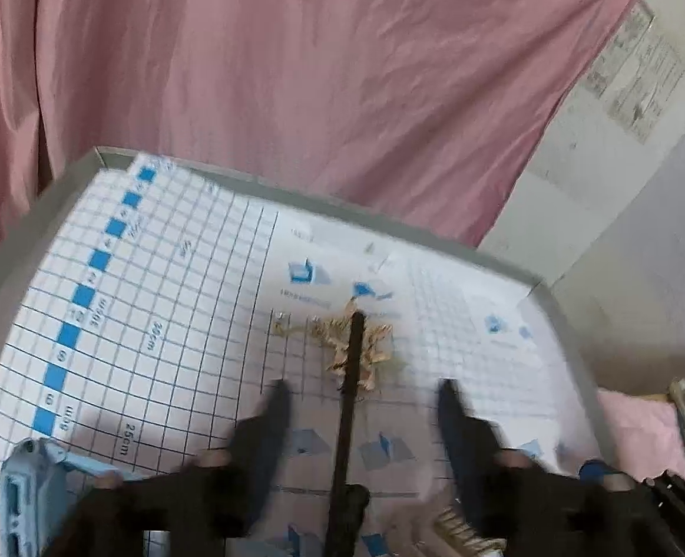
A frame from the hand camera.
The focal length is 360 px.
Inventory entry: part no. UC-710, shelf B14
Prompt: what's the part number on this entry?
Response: The part number is UC-710.

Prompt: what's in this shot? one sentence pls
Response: A dark stick with a gold-coloured ornament is held up in front of a white board printed with a grid and blue markings, with a pink cloth hanging behind.

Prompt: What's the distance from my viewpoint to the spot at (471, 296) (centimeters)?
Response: 25.8

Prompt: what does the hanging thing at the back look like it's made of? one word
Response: Fabric

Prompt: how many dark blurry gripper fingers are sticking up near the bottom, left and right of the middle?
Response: Two gripper fingers

